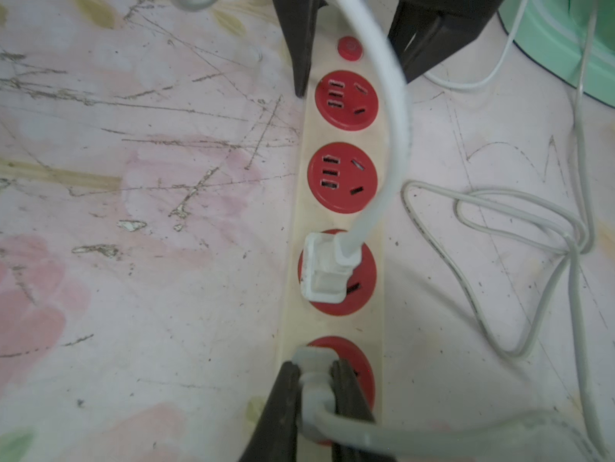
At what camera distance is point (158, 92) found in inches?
6.14

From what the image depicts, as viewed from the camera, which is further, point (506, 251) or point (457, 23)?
point (506, 251)

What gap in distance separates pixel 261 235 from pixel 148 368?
79 millimetres

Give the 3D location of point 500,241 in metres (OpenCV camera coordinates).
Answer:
(0.137, 0.007, 0.181)

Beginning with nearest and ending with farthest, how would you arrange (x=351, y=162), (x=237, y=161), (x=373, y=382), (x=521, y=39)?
(x=373, y=382) → (x=351, y=162) → (x=237, y=161) → (x=521, y=39)

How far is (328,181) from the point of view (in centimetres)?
13.2

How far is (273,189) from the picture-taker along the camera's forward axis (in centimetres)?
15.6

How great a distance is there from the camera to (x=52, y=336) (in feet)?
0.39

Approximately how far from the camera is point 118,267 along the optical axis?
0.425 ft

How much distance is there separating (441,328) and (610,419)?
12.8 cm

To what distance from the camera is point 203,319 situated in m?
0.13

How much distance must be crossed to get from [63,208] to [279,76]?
0.14m

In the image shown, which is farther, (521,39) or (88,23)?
(521,39)

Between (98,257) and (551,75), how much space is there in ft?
1.28

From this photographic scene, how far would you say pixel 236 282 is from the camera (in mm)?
139

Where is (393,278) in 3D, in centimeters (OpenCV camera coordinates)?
(5.2, 2.7, 15.7)

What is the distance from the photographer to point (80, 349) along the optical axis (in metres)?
0.12

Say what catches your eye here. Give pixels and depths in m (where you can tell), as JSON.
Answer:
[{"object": "small red switch", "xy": [349, 49], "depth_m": 0.157}, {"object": "grey plug", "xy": [313, 379], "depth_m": 0.083}, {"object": "grey cord", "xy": [425, 434]}, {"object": "white plug", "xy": [326, 267]}, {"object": "power strip", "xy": [326, 325], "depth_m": 0.112}, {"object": "flowered mat", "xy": [106, 280], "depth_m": 0.127}]
